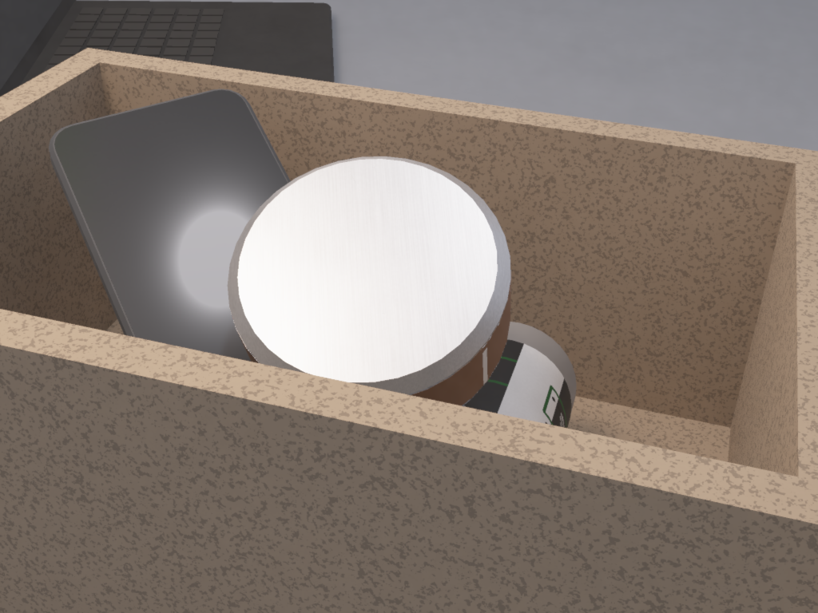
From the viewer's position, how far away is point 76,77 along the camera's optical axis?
16.43 inches

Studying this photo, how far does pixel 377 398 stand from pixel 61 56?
1.929ft

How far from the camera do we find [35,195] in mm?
406

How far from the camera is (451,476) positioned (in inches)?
9.40

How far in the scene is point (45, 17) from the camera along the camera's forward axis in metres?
0.786

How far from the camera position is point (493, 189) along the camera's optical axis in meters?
0.408

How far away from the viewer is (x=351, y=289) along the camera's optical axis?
0.310 m

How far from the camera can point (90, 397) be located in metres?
0.261

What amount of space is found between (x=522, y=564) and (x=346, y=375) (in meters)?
0.078

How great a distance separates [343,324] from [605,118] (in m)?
0.458

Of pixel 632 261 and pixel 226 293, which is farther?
pixel 632 261

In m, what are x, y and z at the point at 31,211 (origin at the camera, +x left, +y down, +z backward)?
(0.144, -0.036, -0.405)

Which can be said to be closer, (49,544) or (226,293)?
(49,544)

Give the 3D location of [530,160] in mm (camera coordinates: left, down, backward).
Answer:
(-46, -55, -397)

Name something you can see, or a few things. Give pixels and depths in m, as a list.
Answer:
- can [375,279]: 0.311 m

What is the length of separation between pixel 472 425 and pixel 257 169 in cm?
17.1

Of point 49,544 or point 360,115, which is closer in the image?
point 49,544

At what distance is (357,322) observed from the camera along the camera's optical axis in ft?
0.998
